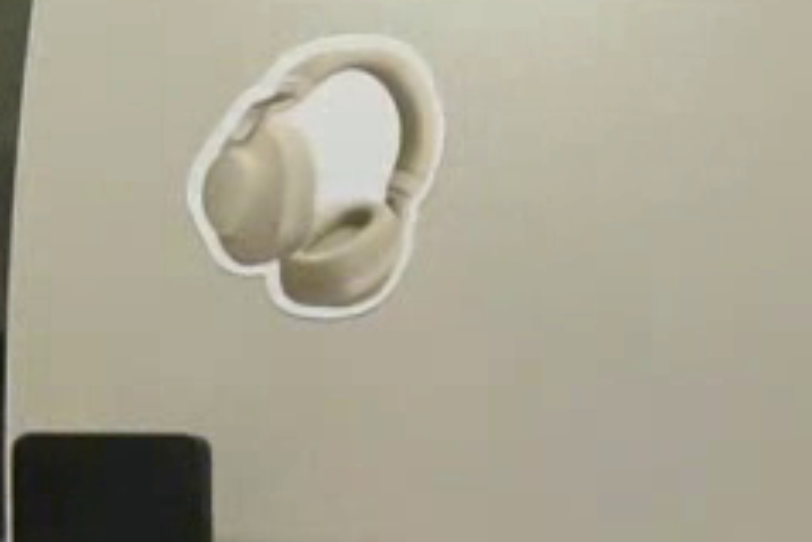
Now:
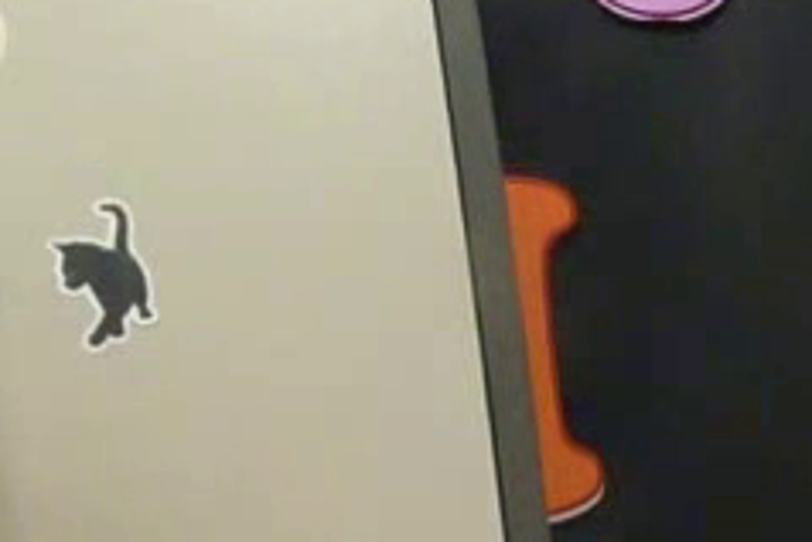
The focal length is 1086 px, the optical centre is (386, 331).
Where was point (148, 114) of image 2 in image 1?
[810, 368]
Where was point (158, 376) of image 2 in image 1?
out of view
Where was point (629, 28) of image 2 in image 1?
out of view
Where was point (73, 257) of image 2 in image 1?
out of view
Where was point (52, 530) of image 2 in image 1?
out of view
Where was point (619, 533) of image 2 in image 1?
out of view
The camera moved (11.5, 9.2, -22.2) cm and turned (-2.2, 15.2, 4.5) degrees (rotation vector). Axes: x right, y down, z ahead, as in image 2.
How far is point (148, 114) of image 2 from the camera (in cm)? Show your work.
Match in image 1: (810, 368)
Lens distortion: too large to triangulate
Depth ≈ 40.4 cm
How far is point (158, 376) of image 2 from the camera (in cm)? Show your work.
Match in image 1: out of view, so can't triangulate
Depth ≈ 39.3 cm
